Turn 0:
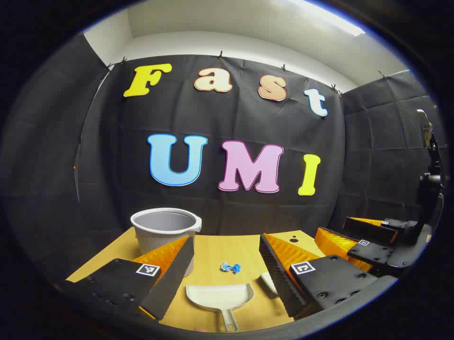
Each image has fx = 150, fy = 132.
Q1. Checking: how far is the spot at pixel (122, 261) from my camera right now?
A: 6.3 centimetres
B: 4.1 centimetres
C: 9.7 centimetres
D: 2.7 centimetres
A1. A: 6.3 centimetres

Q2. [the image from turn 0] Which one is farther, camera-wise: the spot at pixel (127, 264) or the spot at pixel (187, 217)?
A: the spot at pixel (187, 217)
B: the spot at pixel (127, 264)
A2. A: the spot at pixel (187, 217)

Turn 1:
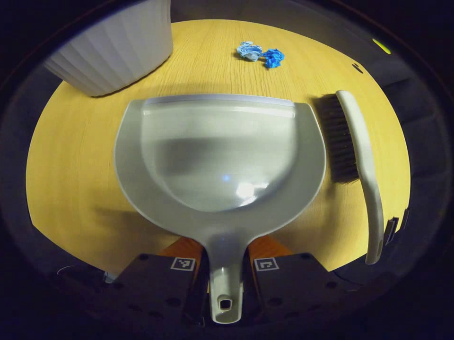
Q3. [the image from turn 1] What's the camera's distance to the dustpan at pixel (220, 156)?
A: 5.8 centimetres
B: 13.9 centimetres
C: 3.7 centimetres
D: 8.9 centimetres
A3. B: 13.9 centimetres

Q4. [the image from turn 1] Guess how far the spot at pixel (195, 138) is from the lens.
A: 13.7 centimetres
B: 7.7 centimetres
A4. A: 13.7 centimetres

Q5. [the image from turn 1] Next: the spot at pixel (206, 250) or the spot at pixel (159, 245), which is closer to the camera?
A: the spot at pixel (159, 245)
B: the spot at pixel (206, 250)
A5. B: the spot at pixel (206, 250)

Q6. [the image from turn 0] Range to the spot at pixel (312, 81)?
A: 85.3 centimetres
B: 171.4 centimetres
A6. A: 85.3 centimetres

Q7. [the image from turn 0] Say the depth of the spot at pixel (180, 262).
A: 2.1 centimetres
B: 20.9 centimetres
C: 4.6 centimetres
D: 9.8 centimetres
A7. D: 9.8 centimetres

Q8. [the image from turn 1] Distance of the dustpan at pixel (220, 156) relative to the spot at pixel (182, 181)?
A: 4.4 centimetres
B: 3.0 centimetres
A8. A: 4.4 centimetres

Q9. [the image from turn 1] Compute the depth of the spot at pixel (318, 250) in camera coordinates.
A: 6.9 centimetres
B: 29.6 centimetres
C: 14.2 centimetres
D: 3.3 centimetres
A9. C: 14.2 centimetres

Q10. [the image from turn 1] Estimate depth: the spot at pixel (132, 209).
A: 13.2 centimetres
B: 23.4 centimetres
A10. A: 13.2 centimetres

